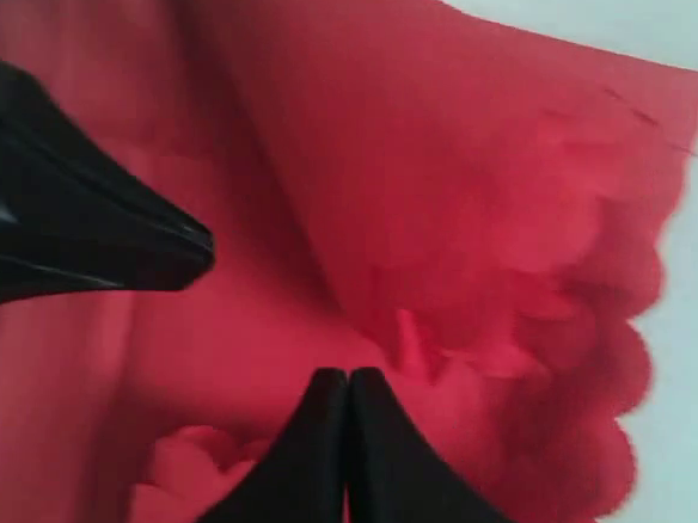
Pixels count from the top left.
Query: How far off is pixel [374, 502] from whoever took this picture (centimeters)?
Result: 7.3 cm.
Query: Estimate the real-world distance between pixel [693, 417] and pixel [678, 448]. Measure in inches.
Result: 0.6 in.
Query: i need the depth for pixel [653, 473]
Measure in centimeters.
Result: 25.0 cm.
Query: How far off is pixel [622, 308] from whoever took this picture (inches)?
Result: 9.9 in.
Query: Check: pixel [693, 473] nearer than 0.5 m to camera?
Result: Yes.
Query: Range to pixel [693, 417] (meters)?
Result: 0.251 m.
